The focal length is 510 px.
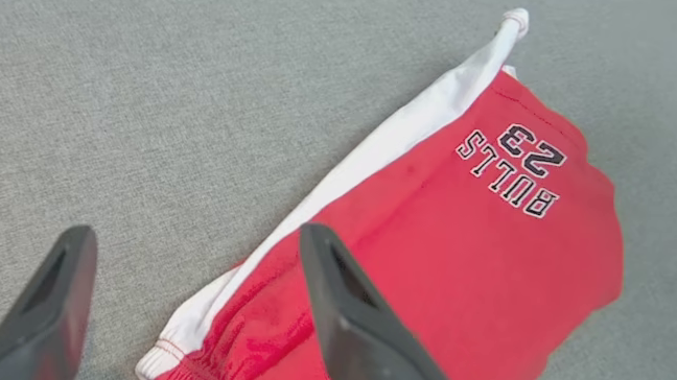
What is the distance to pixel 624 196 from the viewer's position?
0.415 m

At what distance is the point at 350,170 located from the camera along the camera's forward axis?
10.64 inches

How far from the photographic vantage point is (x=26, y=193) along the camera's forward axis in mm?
219

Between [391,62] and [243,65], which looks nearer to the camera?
[243,65]

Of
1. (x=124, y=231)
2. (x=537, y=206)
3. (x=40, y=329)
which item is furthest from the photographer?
(x=537, y=206)

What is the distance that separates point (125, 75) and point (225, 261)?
0.122m

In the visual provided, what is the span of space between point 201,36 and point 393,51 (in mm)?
134

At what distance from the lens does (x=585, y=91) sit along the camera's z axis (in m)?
0.451

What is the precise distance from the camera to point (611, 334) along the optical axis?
1.146ft

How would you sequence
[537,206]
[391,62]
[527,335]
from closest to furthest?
[527,335], [537,206], [391,62]

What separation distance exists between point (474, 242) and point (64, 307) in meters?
0.234

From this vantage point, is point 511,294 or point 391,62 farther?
point 391,62

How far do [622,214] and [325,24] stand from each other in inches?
9.59

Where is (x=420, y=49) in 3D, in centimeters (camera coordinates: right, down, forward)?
(5.5, -9.8, 38.4)

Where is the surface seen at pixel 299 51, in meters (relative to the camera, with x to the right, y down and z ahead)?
(-0.026, -0.089, 0.336)

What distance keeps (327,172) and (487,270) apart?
96 millimetres

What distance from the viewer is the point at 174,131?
0.886 feet

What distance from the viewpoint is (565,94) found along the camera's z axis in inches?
17.18

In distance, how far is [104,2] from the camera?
0.296m

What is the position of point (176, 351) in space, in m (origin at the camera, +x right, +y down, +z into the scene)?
(-0.066, 0.067, 0.202)

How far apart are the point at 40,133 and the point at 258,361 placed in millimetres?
160

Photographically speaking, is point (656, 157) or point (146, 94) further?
point (656, 157)

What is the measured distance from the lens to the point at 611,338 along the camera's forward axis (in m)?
0.348
